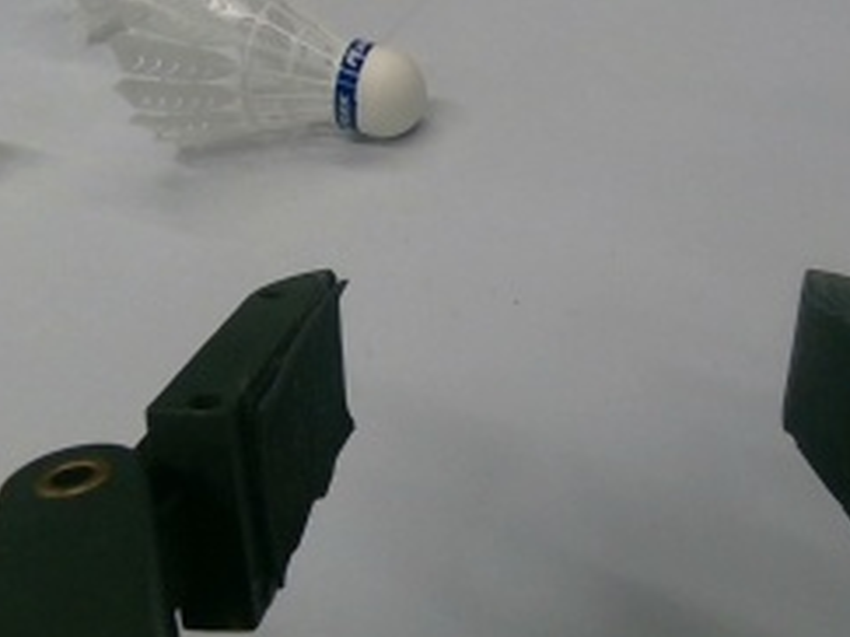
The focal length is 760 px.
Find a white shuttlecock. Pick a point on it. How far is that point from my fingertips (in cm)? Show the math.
Where the fingertips would meet: at (566, 348), depth ≈ 11.2 cm
White shuttlecock: at (243, 71), depth ≈ 21.1 cm
Forward = object depth - fingertip depth = 21.1 - 11.2 = 9.9 cm
Right of the fingertips ≈ -8.2 cm
Down from the fingertips ≈ -7.1 cm
Total distance = √(forward² + right² + down²) = √(9.9² + (-8.2)² + (-7.1)²) = 14.7 cm
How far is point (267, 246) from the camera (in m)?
0.205
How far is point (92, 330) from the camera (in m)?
0.192
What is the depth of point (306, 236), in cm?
20.6
